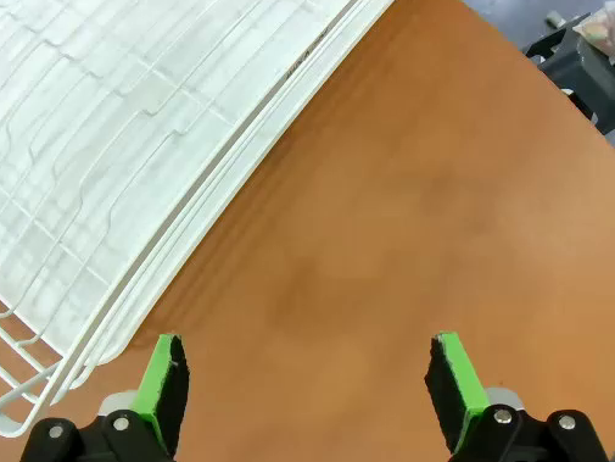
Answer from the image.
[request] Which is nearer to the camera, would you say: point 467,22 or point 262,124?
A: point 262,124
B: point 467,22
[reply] A
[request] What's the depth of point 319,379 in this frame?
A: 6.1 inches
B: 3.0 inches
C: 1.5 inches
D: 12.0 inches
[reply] D
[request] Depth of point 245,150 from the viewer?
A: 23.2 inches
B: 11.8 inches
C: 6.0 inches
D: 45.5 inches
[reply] B
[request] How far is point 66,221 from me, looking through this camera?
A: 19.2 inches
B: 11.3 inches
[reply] B
